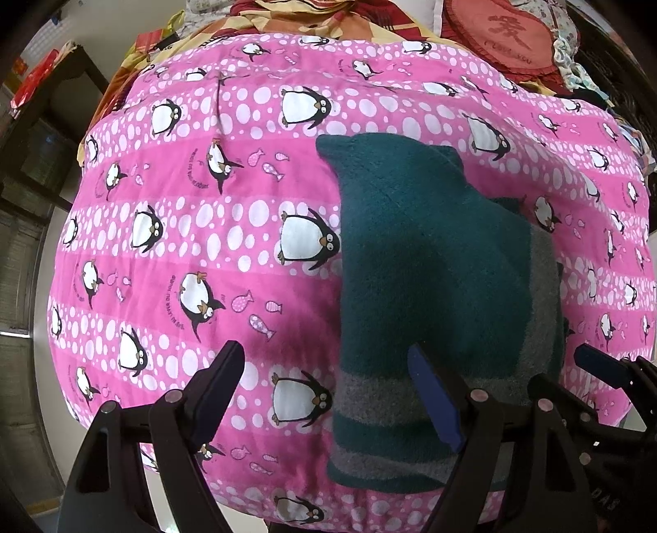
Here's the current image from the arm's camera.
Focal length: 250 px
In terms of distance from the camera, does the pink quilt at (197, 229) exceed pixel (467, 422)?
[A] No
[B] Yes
B
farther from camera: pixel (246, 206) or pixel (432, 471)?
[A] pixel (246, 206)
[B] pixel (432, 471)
A
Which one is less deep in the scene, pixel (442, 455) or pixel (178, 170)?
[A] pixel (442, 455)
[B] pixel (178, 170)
A
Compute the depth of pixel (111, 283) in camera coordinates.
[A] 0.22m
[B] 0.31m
A
